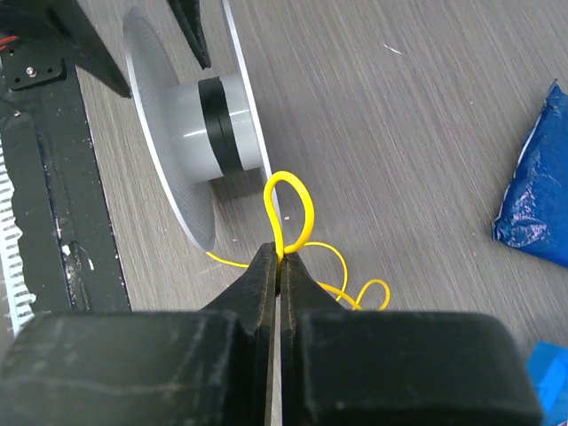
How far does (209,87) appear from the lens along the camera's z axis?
0.868 ft

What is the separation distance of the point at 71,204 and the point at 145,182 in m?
0.089

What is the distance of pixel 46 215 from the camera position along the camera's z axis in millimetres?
389

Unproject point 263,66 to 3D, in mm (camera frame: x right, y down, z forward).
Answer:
(-27, -175, 415)

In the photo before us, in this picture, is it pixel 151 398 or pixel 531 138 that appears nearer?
pixel 151 398

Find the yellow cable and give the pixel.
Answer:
[290, 206]

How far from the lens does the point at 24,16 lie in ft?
0.530

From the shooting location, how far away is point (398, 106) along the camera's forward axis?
0.402 m

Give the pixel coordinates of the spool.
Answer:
(204, 123)

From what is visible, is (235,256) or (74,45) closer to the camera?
(74,45)

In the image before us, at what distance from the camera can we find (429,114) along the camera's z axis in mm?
399

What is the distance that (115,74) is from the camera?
9.26 inches

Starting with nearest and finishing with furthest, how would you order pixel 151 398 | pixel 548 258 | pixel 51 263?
1. pixel 151 398
2. pixel 548 258
3. pixel 51 263

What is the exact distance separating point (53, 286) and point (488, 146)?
1.668ft

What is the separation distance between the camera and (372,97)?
1.328 feet

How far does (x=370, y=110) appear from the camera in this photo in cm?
40.2

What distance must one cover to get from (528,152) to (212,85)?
0.327 m

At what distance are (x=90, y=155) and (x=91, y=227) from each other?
0.085 m

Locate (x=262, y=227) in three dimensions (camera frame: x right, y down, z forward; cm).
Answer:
(-2.6, 1.7, 38.4)
